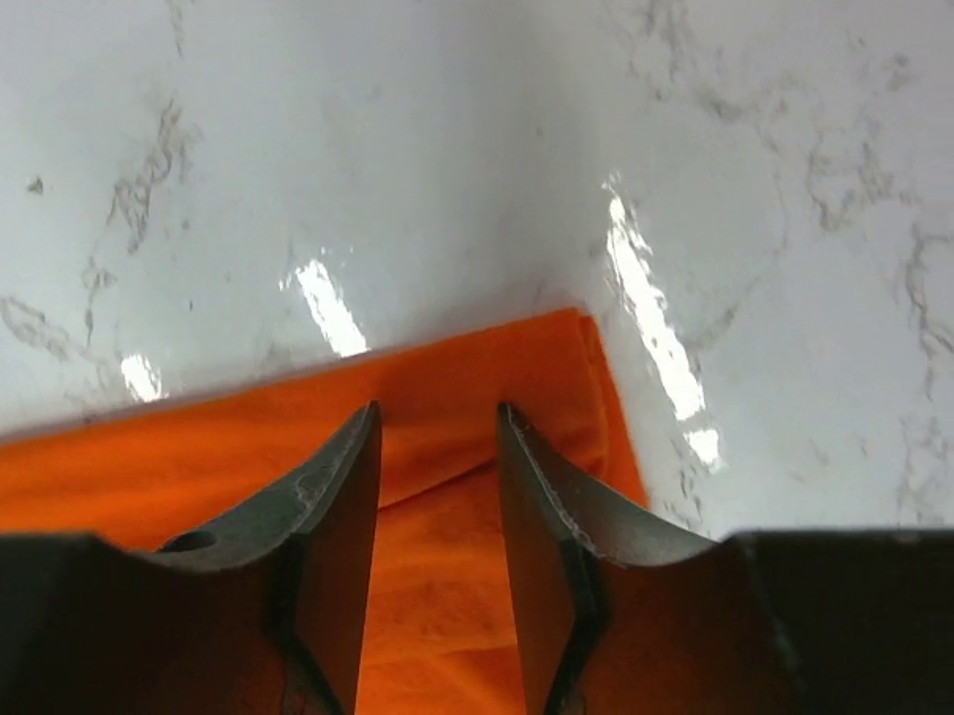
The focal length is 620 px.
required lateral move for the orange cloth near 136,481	Left
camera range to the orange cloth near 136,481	17.5 cm
